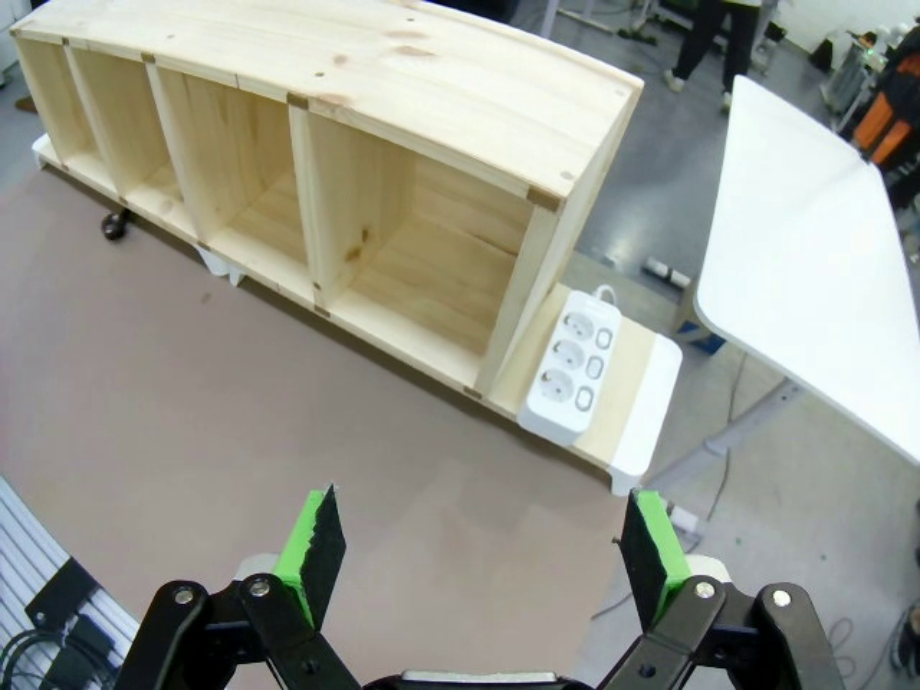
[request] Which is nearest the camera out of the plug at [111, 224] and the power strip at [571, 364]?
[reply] the power strip
